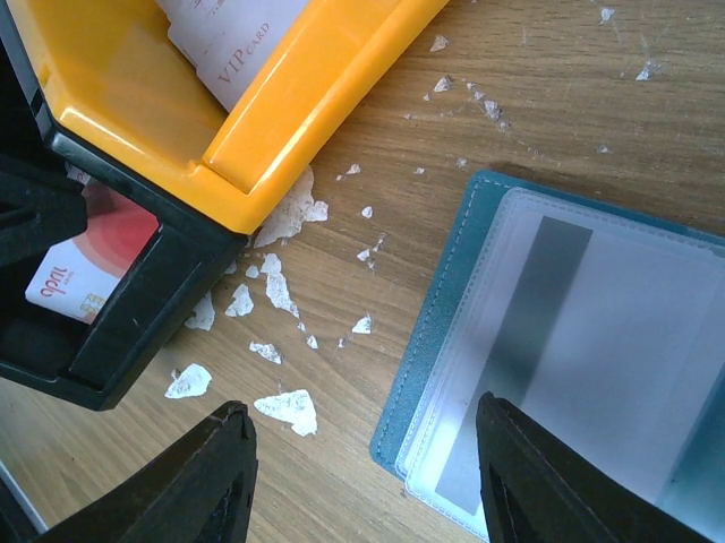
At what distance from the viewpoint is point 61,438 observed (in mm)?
285

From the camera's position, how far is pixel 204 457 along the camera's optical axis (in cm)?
7.2

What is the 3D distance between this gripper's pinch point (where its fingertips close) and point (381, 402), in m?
0.065

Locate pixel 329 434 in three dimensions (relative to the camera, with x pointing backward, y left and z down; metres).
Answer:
(-0.171, 0.014, 0.062)

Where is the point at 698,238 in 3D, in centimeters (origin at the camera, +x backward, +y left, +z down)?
(-10.5, -8.0, -0.8)

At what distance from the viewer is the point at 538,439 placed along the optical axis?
0.239 feet

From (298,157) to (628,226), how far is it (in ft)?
0.317

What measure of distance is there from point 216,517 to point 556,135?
0.130 metres

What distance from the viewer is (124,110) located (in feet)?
0.457

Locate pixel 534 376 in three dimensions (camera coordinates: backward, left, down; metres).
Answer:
(-0.119, -0.046, 0.028)

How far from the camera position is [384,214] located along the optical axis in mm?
161

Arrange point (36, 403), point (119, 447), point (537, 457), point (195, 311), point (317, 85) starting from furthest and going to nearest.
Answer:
1. point (36, 403)
2. point (119, 447)
3. point (195, 311)
4. point (317, 85)
5. point (537, 457)

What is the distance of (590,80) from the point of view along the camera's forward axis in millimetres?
126

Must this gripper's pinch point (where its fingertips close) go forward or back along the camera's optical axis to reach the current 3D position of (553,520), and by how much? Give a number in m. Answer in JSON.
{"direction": "back", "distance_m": 0.032}

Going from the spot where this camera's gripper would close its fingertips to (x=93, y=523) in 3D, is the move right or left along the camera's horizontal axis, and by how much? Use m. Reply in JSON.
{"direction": "left", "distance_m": 0.033}

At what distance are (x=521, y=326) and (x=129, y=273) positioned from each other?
0.142m

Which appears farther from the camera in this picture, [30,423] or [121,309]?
[30,423]

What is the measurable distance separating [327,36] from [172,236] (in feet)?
0.279

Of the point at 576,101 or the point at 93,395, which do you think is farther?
the point at 93,395

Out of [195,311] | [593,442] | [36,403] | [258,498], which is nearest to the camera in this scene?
[593,442]

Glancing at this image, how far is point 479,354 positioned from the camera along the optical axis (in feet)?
0.417

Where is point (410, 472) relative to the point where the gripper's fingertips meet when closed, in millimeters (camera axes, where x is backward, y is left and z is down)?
(-41, -14, 29)

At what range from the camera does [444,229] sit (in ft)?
0.488

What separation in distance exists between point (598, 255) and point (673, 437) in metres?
0.046

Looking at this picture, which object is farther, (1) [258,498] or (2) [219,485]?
(1) [258,498]

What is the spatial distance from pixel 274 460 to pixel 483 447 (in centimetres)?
11.5

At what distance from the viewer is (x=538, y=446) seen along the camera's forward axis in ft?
0.232
